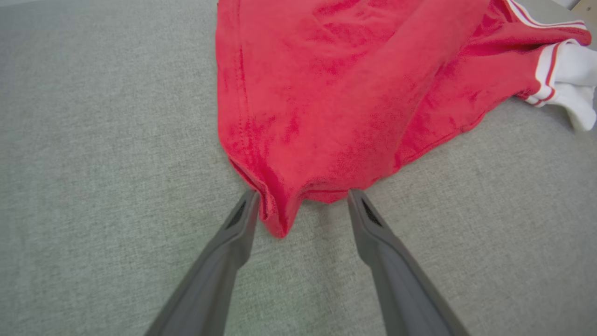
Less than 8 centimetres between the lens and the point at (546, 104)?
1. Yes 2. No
2
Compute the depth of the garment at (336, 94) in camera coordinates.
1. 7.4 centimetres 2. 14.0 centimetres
2
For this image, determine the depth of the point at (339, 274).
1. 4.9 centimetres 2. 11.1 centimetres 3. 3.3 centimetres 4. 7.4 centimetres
2
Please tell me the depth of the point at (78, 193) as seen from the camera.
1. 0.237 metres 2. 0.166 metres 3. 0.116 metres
3
